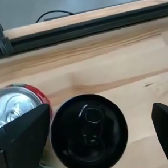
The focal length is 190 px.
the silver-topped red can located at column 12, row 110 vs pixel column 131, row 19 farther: pixel column 131, row 19
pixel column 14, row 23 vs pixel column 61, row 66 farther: pixel column 14, row 23
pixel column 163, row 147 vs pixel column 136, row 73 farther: pixel column 136, row 73
